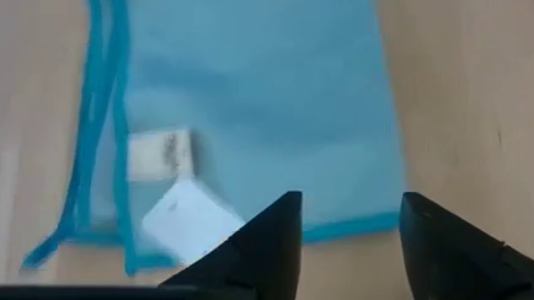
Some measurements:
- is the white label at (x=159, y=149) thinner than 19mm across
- Nope.
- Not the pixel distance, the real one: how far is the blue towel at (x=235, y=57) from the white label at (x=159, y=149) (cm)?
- About 7.0cm.
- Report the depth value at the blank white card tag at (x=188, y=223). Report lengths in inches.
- About 8.5in.
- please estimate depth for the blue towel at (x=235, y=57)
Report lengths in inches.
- About 9.4in.
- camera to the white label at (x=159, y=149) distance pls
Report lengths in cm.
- About 22.9cm.
